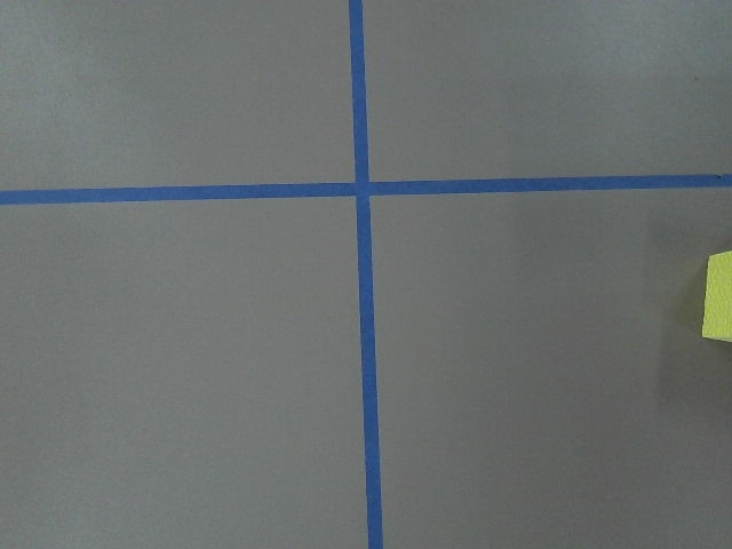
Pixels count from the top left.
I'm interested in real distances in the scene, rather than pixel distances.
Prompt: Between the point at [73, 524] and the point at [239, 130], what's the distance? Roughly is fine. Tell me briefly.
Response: Around 293 mm, point to point.

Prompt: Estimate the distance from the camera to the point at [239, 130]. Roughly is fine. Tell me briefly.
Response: 384 mm, roughly.

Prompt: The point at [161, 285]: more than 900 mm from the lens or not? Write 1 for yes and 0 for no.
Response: 0

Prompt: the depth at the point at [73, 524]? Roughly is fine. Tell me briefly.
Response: Close to 355 mm.

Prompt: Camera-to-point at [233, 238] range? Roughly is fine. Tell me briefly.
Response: Depth: 376 mm.

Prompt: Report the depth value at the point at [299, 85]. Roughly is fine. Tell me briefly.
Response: I'd estimate 389 mm.

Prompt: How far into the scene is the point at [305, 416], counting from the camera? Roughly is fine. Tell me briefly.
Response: That's 367 mm.

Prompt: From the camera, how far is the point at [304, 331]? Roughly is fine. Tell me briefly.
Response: It's about 373 mm away.

